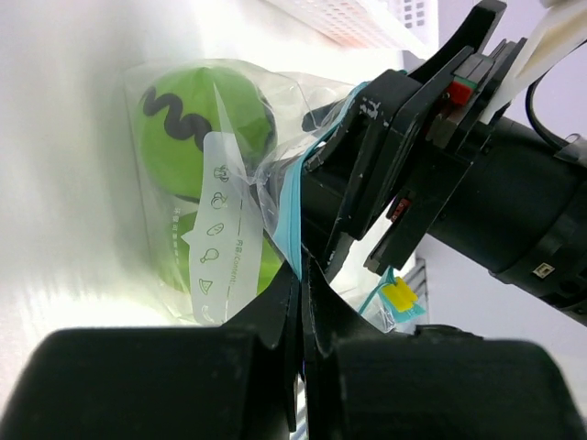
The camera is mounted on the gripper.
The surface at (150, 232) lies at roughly 23.1 centimeters from the camera.
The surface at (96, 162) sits 20.6 centimeters from the camera.
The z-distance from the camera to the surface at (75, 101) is 19.6 centimeters.
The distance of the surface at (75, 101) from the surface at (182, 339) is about 21.2 centimeters.
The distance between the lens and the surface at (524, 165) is 12.8 centimeters.
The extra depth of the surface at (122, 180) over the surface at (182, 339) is 18.4 centimeters.
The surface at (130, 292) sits 22.3 centimeters from the camera.
